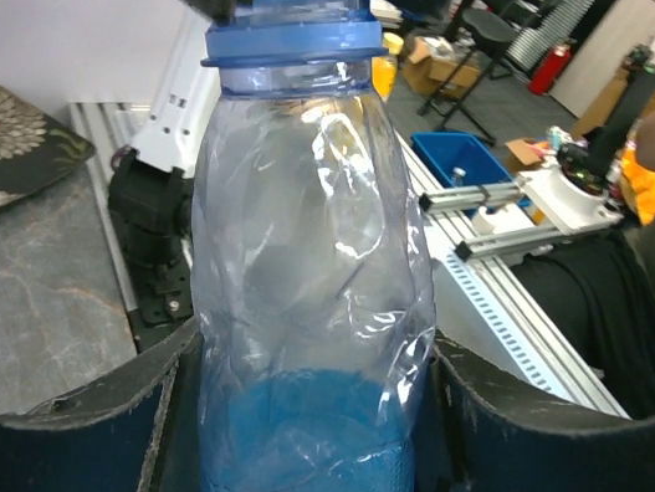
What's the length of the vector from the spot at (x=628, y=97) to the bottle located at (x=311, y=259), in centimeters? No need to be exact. 91
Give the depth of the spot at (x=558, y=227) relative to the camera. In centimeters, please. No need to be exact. 91
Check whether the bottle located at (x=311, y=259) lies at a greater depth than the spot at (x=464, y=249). No
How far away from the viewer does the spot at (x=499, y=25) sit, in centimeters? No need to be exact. 254
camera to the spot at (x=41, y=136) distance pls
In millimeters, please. 635
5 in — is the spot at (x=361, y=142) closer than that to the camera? Yes
